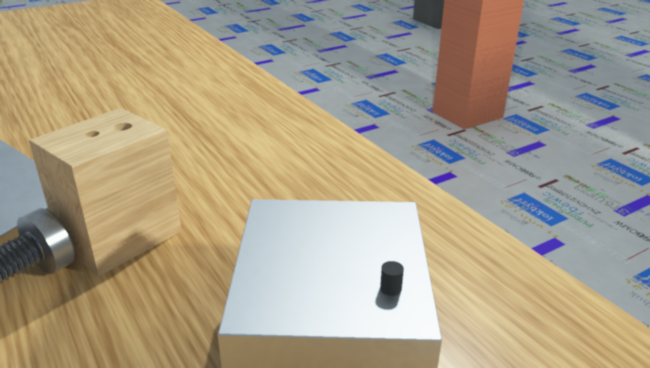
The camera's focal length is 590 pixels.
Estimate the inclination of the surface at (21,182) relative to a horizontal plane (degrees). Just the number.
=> 17
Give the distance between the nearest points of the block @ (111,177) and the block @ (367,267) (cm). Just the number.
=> 7.4
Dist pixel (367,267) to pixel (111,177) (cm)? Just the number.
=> 16.0
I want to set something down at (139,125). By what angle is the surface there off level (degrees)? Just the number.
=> 0
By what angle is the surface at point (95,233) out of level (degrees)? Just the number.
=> 90
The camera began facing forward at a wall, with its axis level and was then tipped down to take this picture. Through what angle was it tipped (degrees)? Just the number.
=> 31
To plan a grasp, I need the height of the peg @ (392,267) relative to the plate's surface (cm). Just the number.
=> 1.1
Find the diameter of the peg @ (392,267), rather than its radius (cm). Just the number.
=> 1.0
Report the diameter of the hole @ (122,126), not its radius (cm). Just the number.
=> 1.1
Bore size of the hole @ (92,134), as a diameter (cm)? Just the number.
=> 0.8
